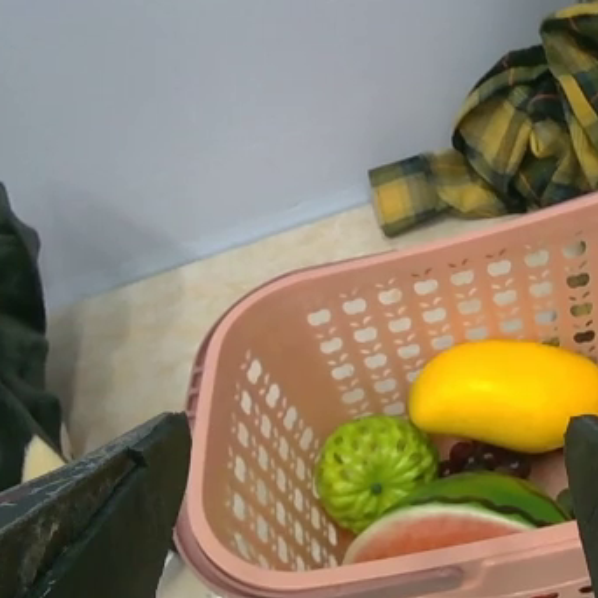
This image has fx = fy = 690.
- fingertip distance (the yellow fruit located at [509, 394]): 26.1 centimeters
